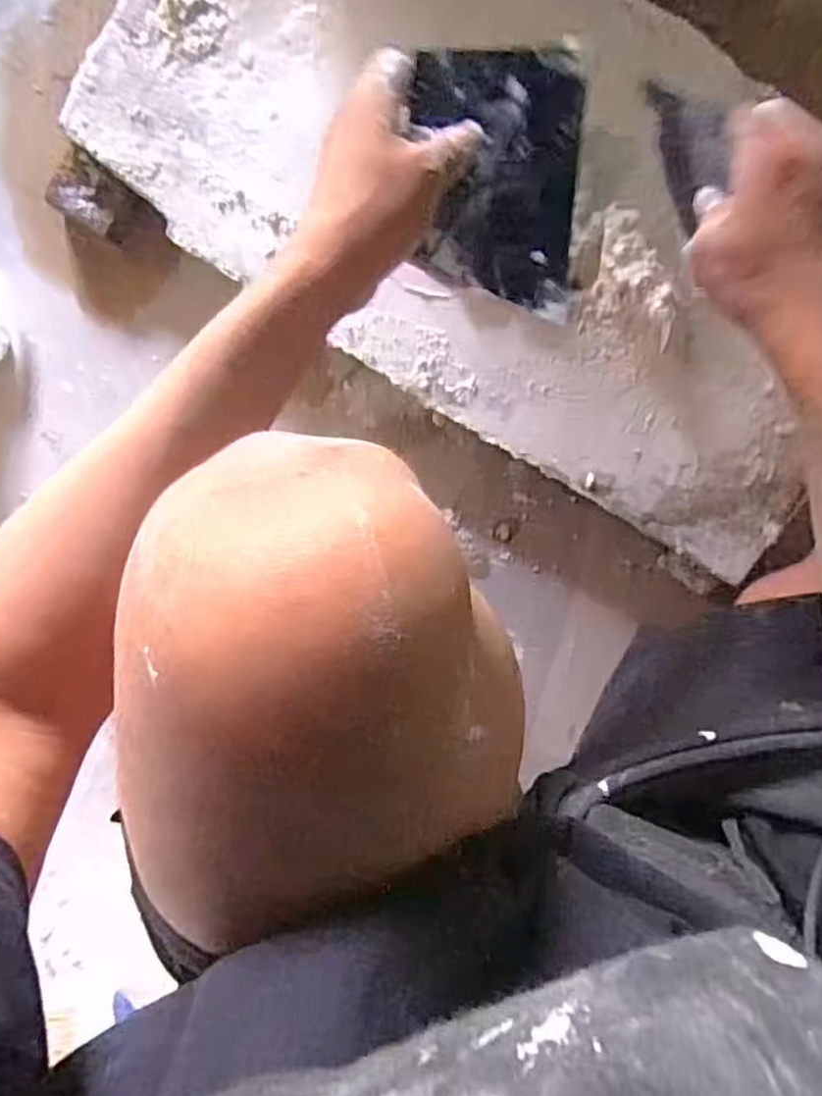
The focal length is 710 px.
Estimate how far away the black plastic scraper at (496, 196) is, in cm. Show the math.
Opposite edges: (526, 46), (526, 310)
Actual span ≈ 13.8 cm
Span in the image = 310 − 46 = 264 px
Distance from the camera = focal length × actual span / span in the image = 710 × 13.8 / 264 = 37.1 cm
